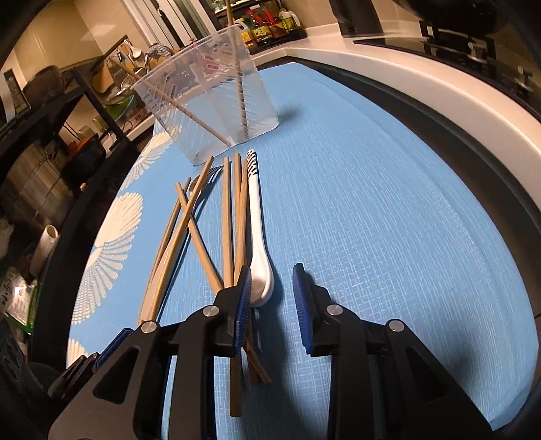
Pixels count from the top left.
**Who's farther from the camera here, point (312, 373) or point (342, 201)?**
Point (342, 201).

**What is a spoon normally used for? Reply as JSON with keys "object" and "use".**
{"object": "spoon", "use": "scooping, stirring and eating food"}

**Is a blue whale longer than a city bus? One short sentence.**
Yes, an adult blue whale is usually longer than a city bus.

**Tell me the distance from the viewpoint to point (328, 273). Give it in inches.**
4.7 inches.

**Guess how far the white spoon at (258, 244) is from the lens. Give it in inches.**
5.8 inches.

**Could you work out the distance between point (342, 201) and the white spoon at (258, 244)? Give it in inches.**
2.7 inches.

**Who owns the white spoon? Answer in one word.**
Unknown

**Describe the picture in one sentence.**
A black gripper is over a blue mat holding a white spoon, several wooden chopsticks and a clear plastic basket, with kitchen items in the background.

